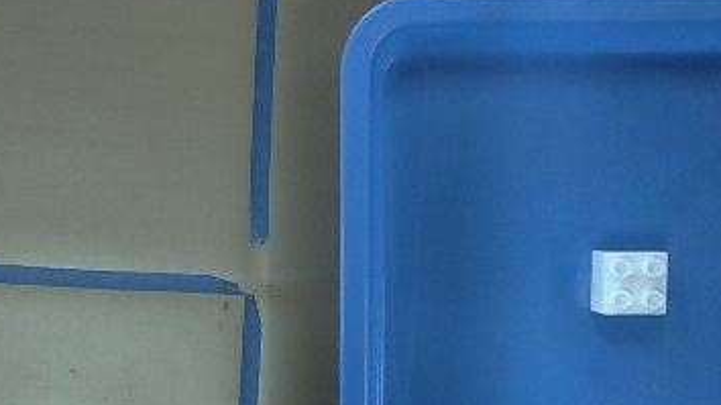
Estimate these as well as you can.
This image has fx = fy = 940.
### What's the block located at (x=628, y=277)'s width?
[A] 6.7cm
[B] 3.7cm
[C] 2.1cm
B

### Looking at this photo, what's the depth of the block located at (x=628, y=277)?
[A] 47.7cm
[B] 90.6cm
A

